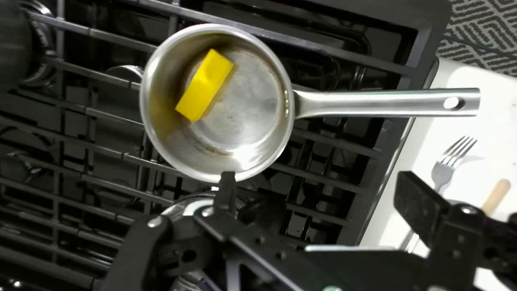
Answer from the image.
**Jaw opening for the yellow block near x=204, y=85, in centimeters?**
About 3.2 centimeters, judging by the image.

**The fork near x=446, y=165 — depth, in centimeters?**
That's 41.0 centimeters.

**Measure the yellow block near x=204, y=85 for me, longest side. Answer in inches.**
Around 3.3 inches long.

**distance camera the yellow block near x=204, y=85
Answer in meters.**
It's 0.336 meters away.

